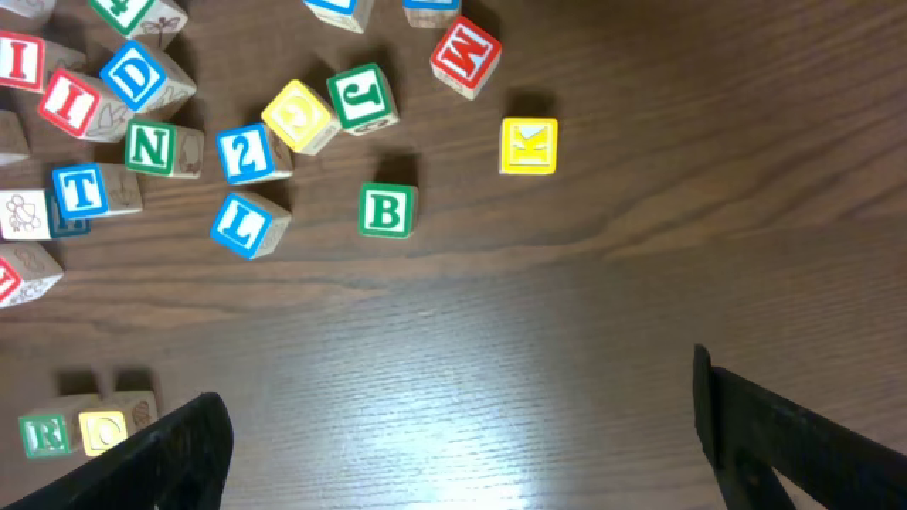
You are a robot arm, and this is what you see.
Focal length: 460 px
Question: If y counts upward from the bottom of the image, does min(y of the block at (468, 51), y of the yellow cube at (527, 133)) equal the y of the block at (468, 51)?
[A] no
[B] yes
Answer: A

Question: If the photo is trimmed a little at a time from the top, which of the block at (468, 51) or the yellow cube at (527, 133) gets cut off first?
[A] the yellow cube
[B] the block
Answer: B

